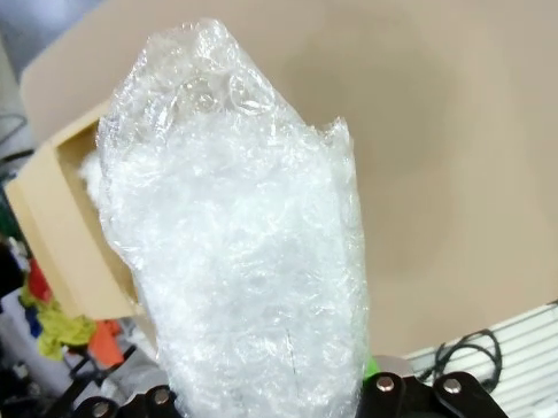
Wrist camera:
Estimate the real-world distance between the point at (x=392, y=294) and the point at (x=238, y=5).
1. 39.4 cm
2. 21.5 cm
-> 1
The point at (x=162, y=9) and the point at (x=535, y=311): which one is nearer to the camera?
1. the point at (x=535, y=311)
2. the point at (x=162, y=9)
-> 2
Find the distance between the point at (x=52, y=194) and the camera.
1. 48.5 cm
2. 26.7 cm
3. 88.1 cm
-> 1
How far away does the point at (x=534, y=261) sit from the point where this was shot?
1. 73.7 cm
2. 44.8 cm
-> 2
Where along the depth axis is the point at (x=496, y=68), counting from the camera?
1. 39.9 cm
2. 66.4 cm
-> 1
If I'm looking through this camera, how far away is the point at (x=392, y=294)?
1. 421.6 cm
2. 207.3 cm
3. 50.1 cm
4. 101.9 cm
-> 3
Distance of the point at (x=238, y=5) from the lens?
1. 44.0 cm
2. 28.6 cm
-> 1
